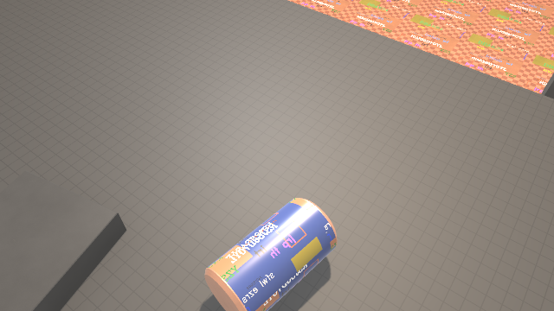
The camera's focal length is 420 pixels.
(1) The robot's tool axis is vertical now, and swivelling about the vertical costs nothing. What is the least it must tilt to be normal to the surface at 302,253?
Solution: ~47 deg.
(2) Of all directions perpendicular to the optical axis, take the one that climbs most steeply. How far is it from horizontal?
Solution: ~41 deg.
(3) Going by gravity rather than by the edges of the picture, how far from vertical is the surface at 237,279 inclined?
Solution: ~80 deg.
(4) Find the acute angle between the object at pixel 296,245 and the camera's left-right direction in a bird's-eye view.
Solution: ~44 deg.
